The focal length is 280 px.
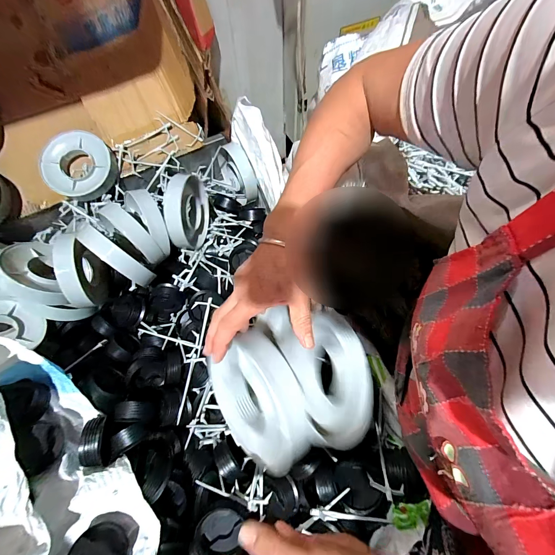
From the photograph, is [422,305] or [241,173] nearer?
[422,305]

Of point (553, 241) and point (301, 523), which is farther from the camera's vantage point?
point (301, 523)

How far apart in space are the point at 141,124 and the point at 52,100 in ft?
0.683

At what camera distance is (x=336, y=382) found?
37.4cm

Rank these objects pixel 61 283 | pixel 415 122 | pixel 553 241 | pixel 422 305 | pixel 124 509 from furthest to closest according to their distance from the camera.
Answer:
pixel 61 283 > pixel 124 509 > pixel 422 305 > pixel 415 122 > pixel 553 241

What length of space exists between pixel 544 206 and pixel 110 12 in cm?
96.7

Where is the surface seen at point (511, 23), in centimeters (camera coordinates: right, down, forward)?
(14.0, -15.2, 16.5)

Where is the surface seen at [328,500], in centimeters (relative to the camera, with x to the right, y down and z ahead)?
(8.1, 35.3, 43.7)

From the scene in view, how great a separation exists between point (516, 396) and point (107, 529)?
0.524 metres

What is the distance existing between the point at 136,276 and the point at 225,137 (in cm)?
45.5

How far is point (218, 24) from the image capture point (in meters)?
0.559

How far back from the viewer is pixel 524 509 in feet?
0.599

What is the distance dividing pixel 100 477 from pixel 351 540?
37.2cm

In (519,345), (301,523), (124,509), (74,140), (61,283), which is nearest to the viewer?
(519,345)

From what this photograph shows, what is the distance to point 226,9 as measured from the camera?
546mm

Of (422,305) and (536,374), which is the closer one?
(536,374)

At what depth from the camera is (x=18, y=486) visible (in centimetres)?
36.7

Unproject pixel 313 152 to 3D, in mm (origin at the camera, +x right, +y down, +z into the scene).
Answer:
(39, -136, 299)

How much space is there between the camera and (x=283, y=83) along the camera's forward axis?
720 mm

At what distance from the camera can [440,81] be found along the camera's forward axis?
0.213 metres

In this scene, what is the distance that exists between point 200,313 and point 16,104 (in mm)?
664

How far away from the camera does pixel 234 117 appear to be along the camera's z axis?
65.2cm

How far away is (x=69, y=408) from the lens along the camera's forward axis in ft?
1.575
